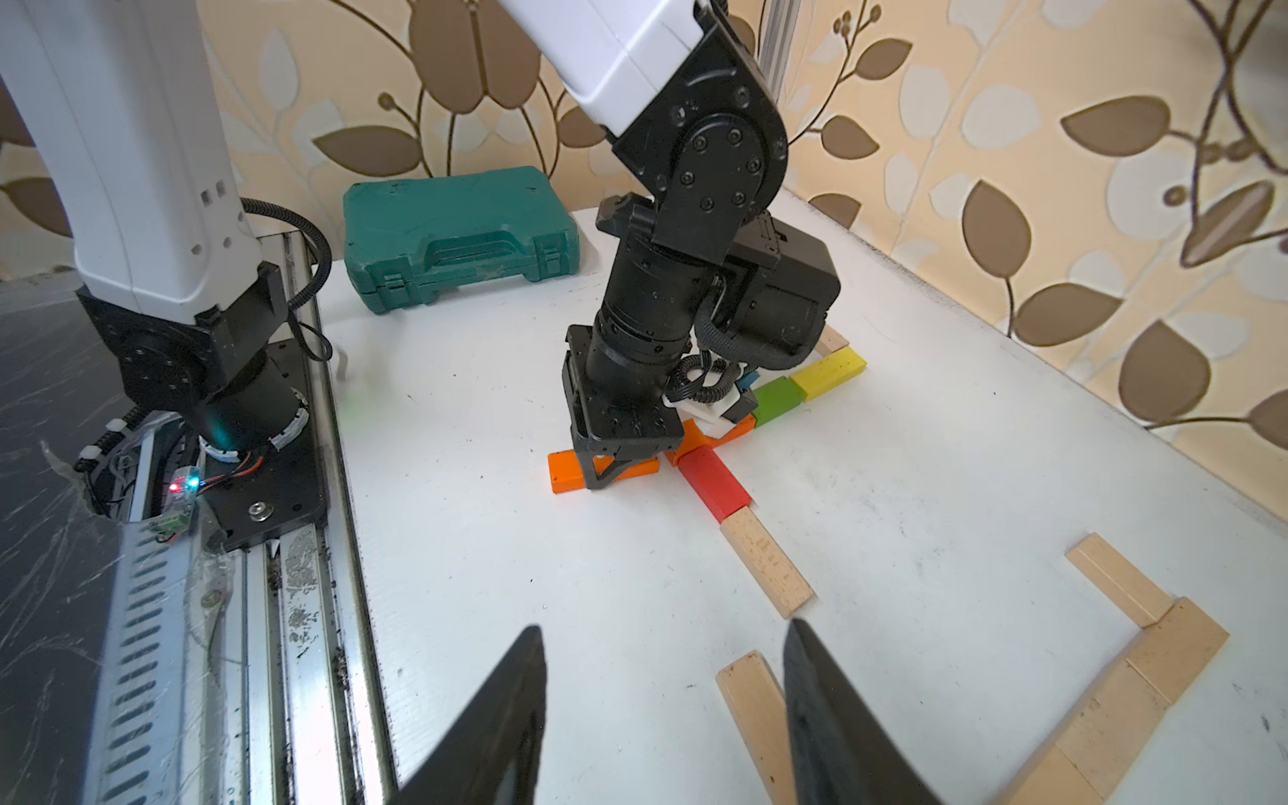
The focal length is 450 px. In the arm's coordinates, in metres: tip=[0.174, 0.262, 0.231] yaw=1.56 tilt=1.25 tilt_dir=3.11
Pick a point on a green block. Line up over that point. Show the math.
Green block: pixel (777, 401)
Spot straight below the gripper: (625, 792)
Gap right in the picture ≈ 0.134 m
Gap up in the picture ≈ 0.277 m
Picture right, in the arm's axes = (cos(yaw), sin(yaw)) = (cos(1.56), sin(1.56)) = (0.011, 1.000)
Picture up, in the arm's axes = (-sin(yaw), cos(yaw)) = (-1.000, 0.011)
Move = gap right * picture right + gap up * picture up = 0.134 * (0.011, 1.000) + 0.277 * (-1.000, 0.011) = (-0.276, 0.137) m
Goal = tip + move = (0.174, 0.262) + (-0.276, 0.137) = (-0.102, 0.399) m
Length of the move = sqrt((-0.276)^2 + 0.137^2) = 0.308 m
Lined up already (within 0.02 m)? 0.308 >= 0.02, so no
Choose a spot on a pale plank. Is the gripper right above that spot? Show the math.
Pale plank: pixel (757, 711)
Spot straight below the gripper: (625, 792)
Gap right in the picture ≈ 0.078 m
Gap up in the picture ≈ 0.036 m
Picture right, in the arm's axes = (cos(yaw), sin(yaw)) = (cos(1.56), sin(1.56)) = (0.011, 1.000)
Picture up, in the arm's axes = (-sin(yaw), cos(yaw)) = (-1.000, 0.011)
Move = gap right * picture right + gap up * picture up = 0.078 * (0.011, 1.000) + 0.036 * (-1.000, 0.011) = (-0.035, 0.078) m
Goal = tip + move = (0.174, 0.262) + (-0.035, 0.078) = (0.139, 0.340) m
Length of the move = sqrt((-0.035)^2 + 0.078^2) = 0.085 m
Lined up (within 0.02 m)? 0.085 >= 0.02, so no
